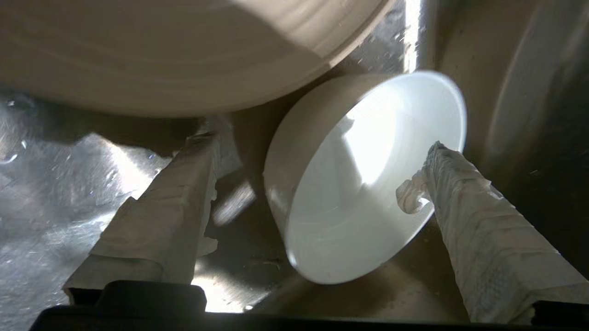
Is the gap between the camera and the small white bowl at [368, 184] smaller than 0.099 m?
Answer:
no
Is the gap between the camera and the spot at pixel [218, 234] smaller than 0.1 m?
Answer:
no
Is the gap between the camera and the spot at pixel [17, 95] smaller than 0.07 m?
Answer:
no
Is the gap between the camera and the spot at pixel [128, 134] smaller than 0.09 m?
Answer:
no
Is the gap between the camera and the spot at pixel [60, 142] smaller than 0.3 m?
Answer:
yes
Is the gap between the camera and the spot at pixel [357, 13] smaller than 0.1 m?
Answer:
no
